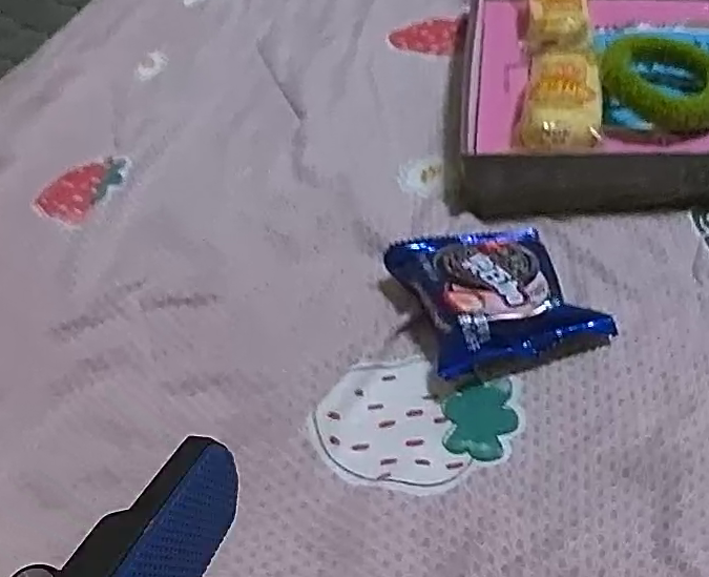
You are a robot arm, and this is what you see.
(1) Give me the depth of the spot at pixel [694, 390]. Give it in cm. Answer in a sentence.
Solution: That's 21.6 cm.
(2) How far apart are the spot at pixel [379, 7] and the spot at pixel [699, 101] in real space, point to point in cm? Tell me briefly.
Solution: approx 26.4 cm
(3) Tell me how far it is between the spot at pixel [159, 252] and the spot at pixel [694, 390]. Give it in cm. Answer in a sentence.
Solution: My estimate is 25.6 cm.
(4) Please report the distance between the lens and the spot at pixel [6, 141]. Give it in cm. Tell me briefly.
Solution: About 43.3 cm from the camera.
